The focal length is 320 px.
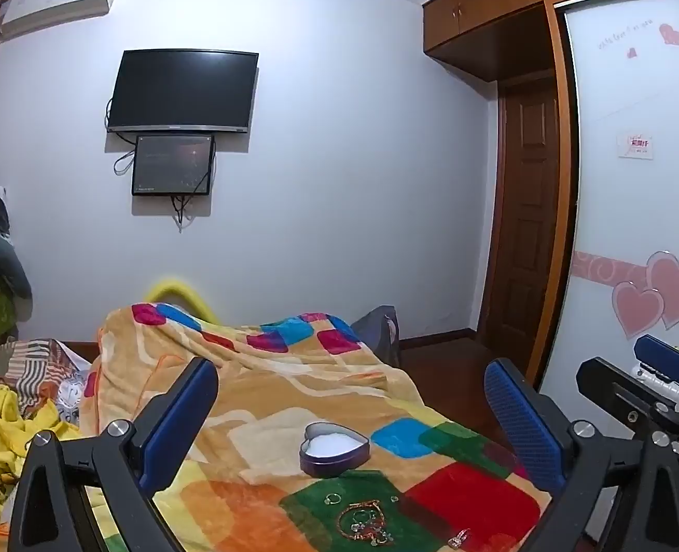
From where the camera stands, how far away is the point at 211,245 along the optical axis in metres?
1.484

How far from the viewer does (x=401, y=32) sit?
157.4 cm

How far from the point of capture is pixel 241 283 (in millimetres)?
1584

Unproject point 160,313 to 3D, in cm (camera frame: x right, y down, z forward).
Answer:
(-48.8, 10.5, 76.9)

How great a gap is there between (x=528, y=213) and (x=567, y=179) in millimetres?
908

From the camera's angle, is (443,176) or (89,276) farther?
(443,176)

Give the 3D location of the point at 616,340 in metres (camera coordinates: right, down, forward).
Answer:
(0.996, 0.241, 0.810)

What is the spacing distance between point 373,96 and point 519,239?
1.293m

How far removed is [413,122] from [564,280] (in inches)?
50.22

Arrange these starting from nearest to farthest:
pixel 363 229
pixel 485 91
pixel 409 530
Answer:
pixel 409 530 < pixel 363 229 < pixel 485 91

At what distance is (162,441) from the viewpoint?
72 mm

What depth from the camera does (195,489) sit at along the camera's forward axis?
0.922 feet

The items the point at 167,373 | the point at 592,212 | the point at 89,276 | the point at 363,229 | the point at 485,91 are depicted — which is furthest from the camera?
the point at 485,91

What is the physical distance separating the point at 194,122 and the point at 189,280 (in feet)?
2.501

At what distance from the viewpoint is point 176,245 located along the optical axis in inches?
55.63

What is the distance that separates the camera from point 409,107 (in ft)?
5.643

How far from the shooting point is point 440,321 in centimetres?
219.8

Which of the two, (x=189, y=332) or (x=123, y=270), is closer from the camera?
(x=189, y=332)

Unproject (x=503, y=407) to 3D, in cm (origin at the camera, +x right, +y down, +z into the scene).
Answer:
(5.9, 4.8, 9.7)

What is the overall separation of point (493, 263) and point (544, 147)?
35.47 inches

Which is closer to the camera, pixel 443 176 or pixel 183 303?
pixel 183 303

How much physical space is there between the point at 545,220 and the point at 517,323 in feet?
2.318

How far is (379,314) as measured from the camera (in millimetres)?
1729
